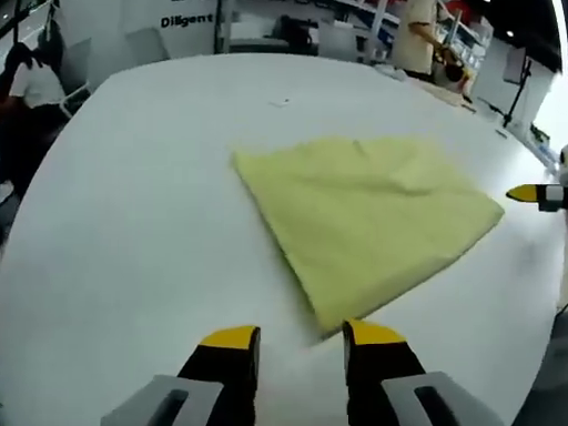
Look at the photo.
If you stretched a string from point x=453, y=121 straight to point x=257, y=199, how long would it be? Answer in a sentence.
I get 777 mm.
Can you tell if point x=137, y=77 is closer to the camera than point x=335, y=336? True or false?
False.
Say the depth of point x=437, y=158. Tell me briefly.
About 355 mm from the camera.
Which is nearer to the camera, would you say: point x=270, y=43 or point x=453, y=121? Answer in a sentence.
Point x=453, y=121 sits closer.
